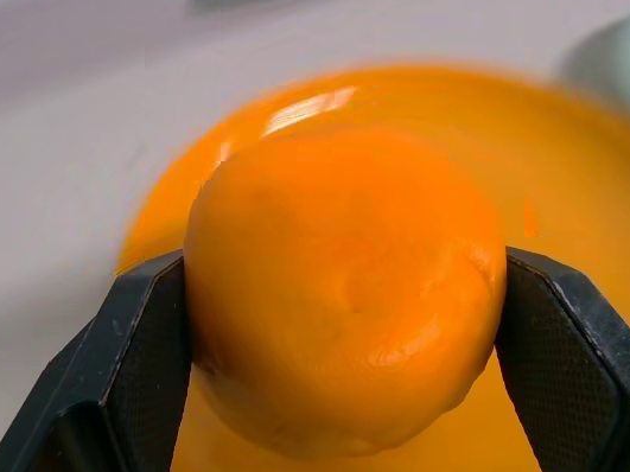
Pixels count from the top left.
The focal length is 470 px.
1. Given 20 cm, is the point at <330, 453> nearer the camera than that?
yes
